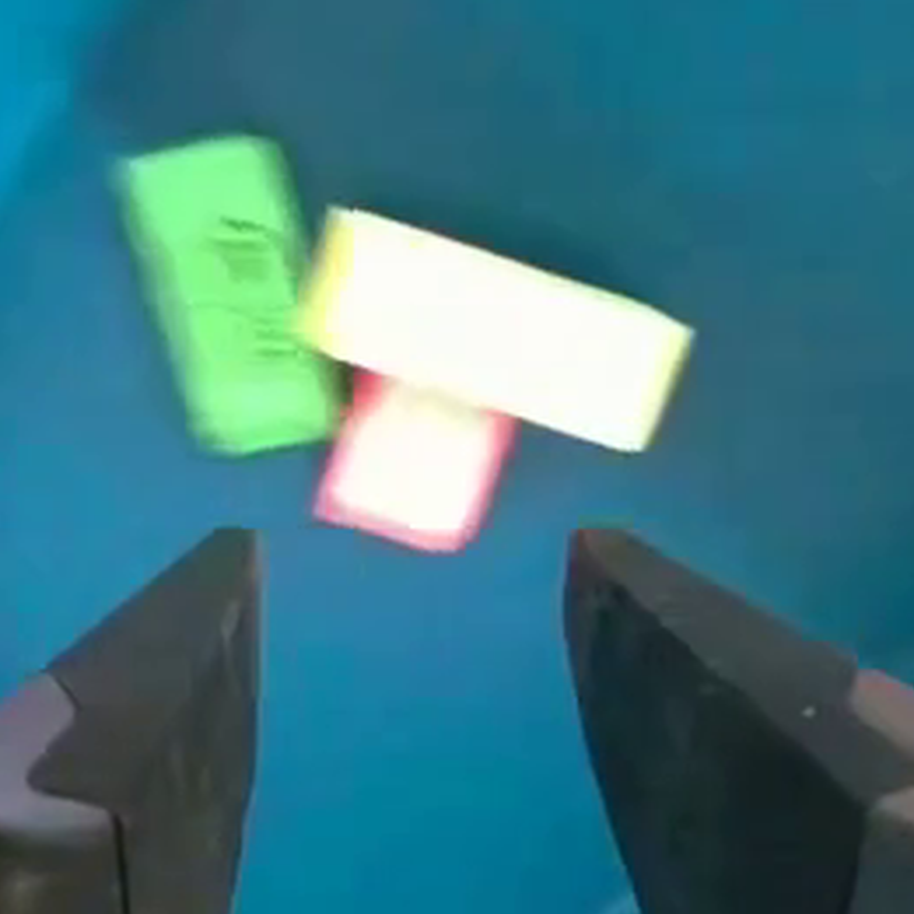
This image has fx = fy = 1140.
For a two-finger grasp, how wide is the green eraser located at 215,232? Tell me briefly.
The green eraser located at 215,232: about 0.022 m.
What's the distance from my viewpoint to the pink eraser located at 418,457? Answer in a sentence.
The pink eraser located at 418,457 sits about 0.177 m away.
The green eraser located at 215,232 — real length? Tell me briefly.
Maybe 0.048 m.
